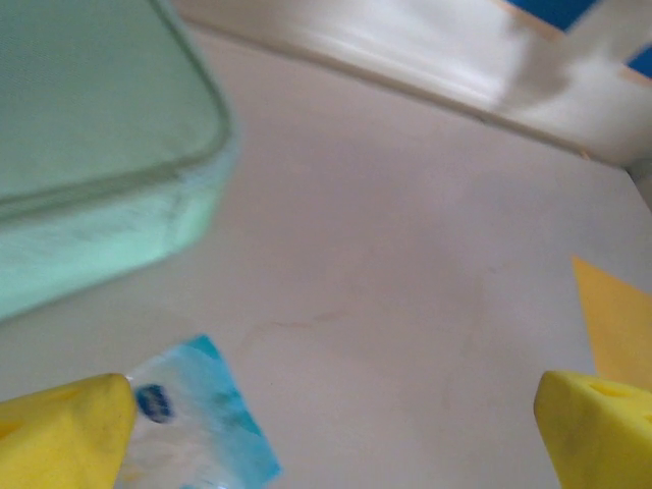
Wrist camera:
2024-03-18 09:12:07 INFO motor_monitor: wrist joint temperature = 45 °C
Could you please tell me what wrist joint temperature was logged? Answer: The logged wrist joint temperature was 45 °C.
Could you estimate how far pixel 324,21 is from the camera? Answer: About 42.8 centimeters.
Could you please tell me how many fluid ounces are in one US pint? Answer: 16 US fluid ounces
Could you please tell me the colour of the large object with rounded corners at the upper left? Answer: It is a pale mint green.
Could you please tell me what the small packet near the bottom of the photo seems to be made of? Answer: Thin, flexible plastic
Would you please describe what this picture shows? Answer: Two yellow gripper fingers reach over a pale surface with a large rounded object at the upper left, a small packet at the bottom and a flat orange piece at the right.
